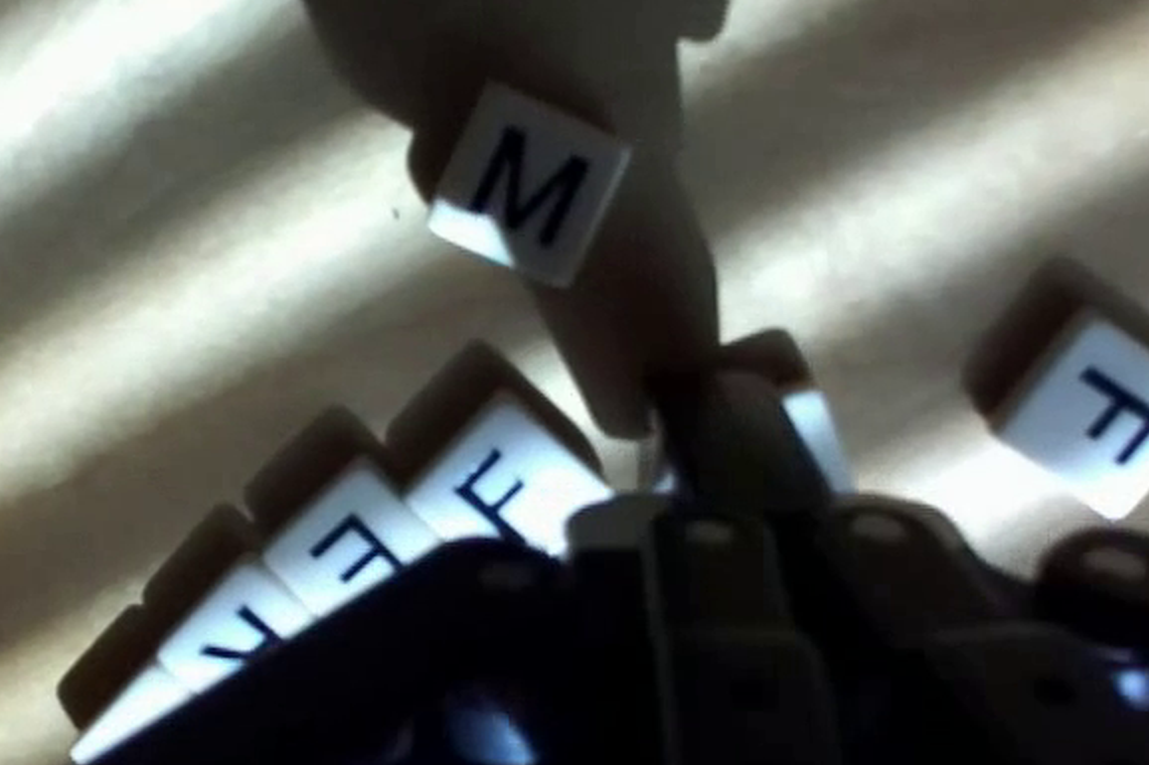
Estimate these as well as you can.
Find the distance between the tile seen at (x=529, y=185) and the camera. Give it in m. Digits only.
0.165
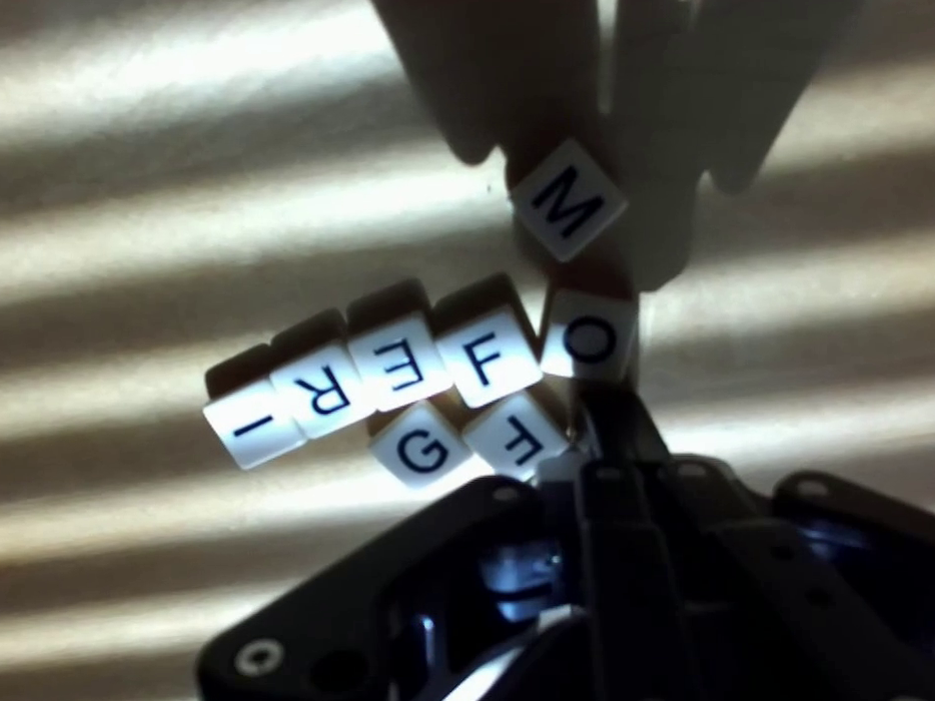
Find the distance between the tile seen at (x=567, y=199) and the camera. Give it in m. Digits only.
0.148
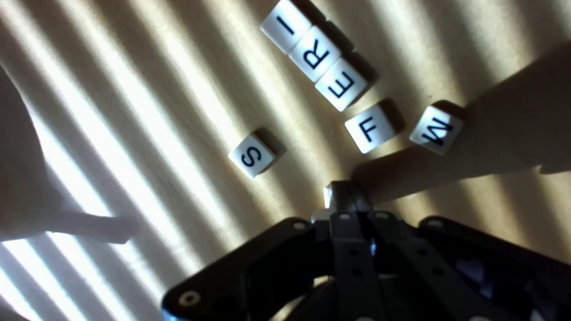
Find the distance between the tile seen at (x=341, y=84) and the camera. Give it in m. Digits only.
0.154
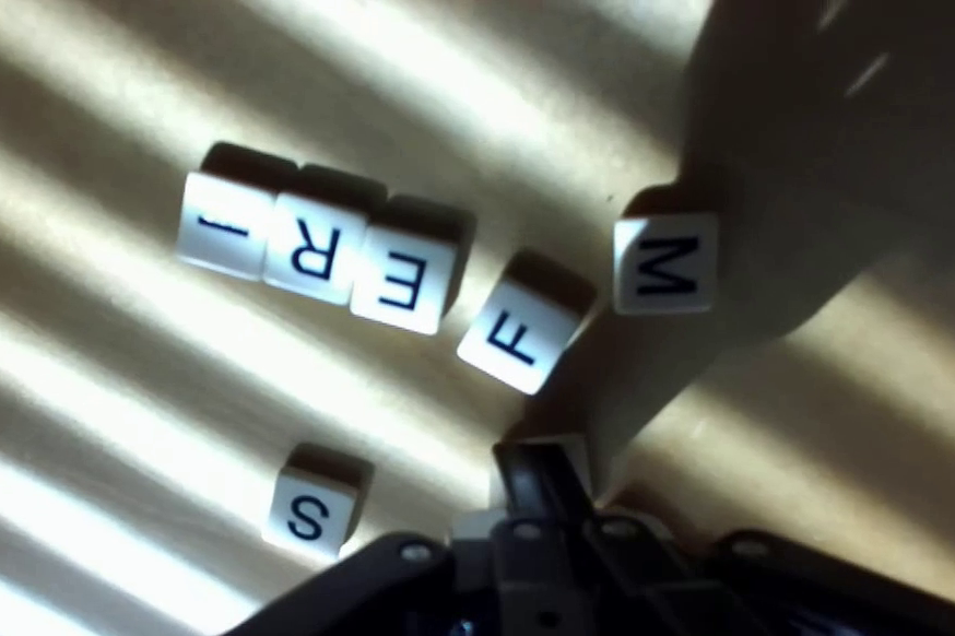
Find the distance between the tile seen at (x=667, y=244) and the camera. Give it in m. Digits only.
0.150
